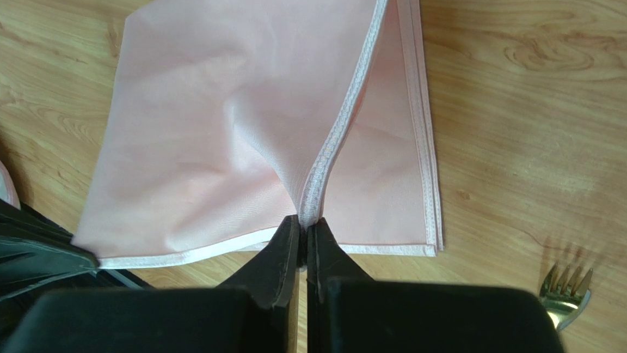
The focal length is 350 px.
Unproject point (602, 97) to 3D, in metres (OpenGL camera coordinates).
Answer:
(0.169, 0.046, -0.210)

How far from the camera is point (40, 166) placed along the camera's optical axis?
483mm

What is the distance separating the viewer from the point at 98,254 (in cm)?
23.1

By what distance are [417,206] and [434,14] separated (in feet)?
0.434

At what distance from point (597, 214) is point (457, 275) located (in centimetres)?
9.8

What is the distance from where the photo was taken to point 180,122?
29.0 centimetres

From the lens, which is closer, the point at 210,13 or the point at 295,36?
the point at 295,36

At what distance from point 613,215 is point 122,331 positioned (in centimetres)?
28.0

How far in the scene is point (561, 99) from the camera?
217 millimetres

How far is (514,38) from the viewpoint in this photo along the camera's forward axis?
21.9 cm

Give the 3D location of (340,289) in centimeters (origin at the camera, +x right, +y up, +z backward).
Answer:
(0.3, -1.1, -3.5)

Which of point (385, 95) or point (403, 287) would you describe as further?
point (385, 95)

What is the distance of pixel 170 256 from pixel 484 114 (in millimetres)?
230

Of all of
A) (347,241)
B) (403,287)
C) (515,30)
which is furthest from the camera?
(347,241)

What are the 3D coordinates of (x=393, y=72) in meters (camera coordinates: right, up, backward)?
(0.056, 0.072, -0.248)

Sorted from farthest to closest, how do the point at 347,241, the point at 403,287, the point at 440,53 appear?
the point at 347,241
the point at 440,53
the point at 403,287

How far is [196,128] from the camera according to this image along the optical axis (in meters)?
0.285

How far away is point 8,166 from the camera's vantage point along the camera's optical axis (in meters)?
0.518

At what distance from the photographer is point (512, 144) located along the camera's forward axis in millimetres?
235

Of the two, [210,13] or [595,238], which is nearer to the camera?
[595,238]

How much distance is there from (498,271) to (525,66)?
0.469ft

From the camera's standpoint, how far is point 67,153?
17.58 inches

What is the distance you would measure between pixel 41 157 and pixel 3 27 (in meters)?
0.168
